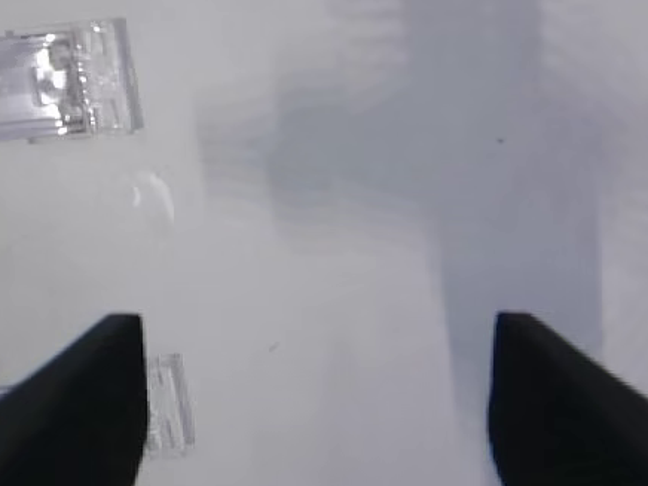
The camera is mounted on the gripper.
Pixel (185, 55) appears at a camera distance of 0.25 meters.
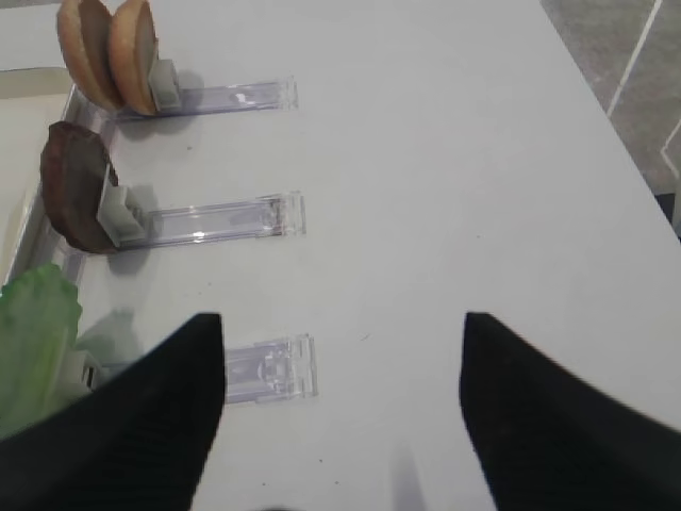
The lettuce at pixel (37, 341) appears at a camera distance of 0.28 meters.
